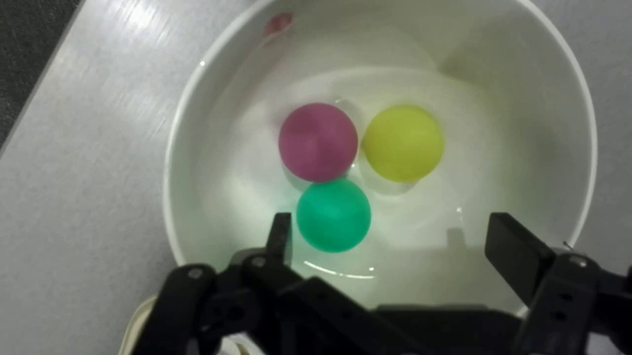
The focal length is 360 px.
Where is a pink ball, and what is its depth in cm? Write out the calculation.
Pixel: (319, 134)
Endpoints: (318, 103), (318, 182)
Apparent size = 182 - 103 = 79 px
Actual size ≈ 3.8 cm
Depth = focal length · actual size / apparent size = 360 · 3.8 / 79 = 17.3 cm
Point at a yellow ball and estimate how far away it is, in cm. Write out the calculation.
Pixel: (402, 141)
Endpoints: (375, 171), (431, 115)
Apparent size = √((431 - 375)² + (171 - 115)²) = 79 px
Actual size ≈ 3.9 cm
Depth = focal length · actual size / apparent size = 360 · 3.9 / 79 = 17.8 cm
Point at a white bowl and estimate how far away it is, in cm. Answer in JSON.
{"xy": [468, 58], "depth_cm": 17.0}
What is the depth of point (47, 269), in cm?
21.9
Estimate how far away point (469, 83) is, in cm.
18.4
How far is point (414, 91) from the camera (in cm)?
19.5
